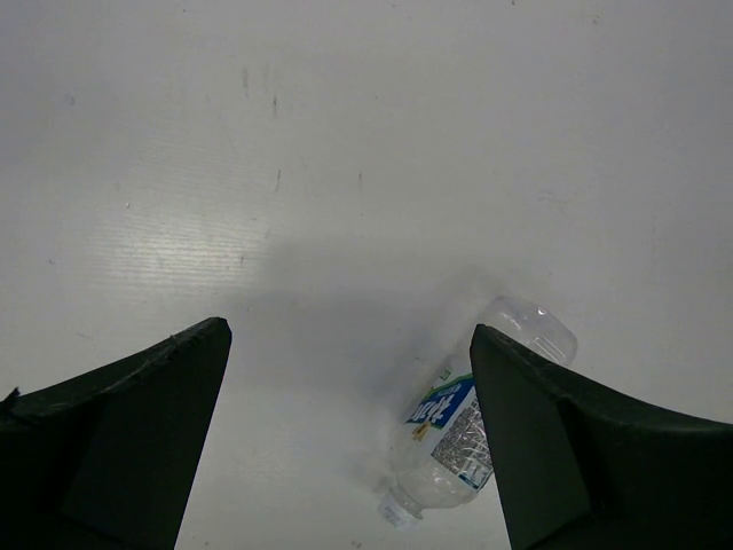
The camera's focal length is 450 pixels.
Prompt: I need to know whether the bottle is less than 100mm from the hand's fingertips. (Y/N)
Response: N

